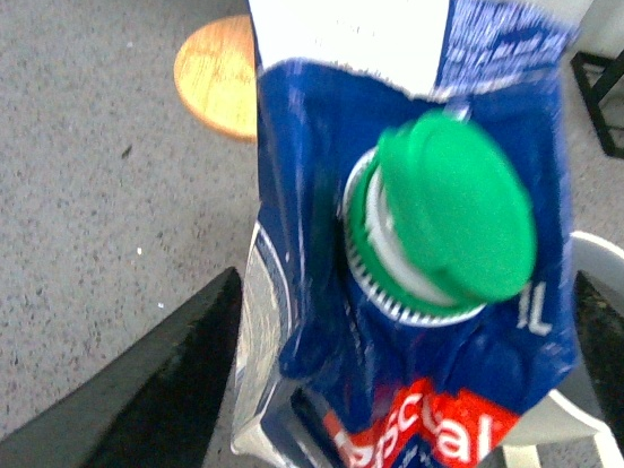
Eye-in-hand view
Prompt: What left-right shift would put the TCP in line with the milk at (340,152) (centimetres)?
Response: left by 1.4

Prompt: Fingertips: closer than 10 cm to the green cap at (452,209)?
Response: Yes

